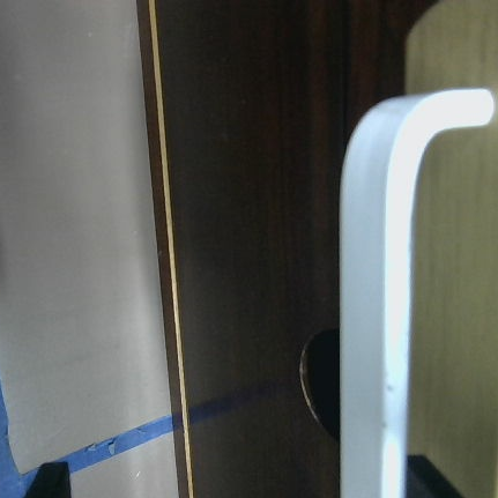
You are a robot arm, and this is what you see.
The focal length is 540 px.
Question: Are the gripper fingertips closer than 24 cm to the white handle at (391, 138)? Answer yes or no.
Answer: Yes.

